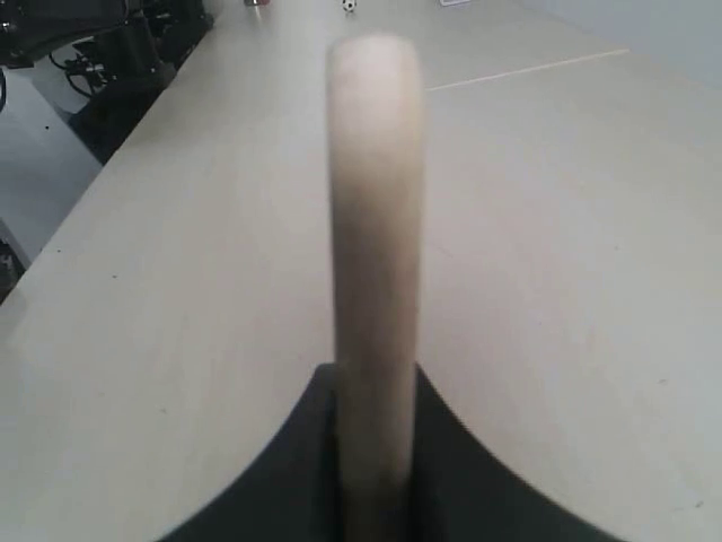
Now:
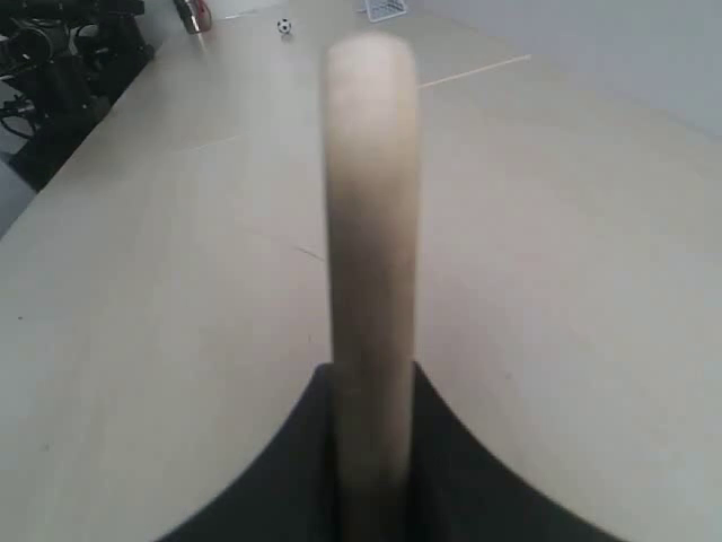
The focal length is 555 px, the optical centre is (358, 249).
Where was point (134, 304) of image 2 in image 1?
[234, 273]
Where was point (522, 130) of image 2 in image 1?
[631, 126]
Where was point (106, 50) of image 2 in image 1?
[167, 15]
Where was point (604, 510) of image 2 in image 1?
out of view
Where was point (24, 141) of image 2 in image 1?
[85, 101]
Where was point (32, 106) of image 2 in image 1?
[100, 67]
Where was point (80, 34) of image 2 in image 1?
out of view
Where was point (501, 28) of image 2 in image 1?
[591, 20]
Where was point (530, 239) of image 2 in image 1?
[661, 240]
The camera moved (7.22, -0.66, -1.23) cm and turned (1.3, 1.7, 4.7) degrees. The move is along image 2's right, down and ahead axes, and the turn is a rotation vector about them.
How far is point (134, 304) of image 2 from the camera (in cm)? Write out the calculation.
In image 1: (234, 273)
Lens distortion: small
Without the rotation = (234, 273) rotated by (-1.3, -1.7, -4.7) degrees = (219, 297)
Shift in x = 219 - 134 = 85 px
Pixels from centre = 219 - 358 = -139 px
Depth = (focal length * move right - pixels from centre * move ahead) / shift = (555 * 7.22 - (-139) * (-1.23)) / 85 = (4007.1 - 170.97) / 85 = 3836.13 / 85 = 45.1 cm
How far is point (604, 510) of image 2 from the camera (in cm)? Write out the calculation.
In image 1: out of view, so can't triangulate
Estimated depth ≈ 23.5 cm
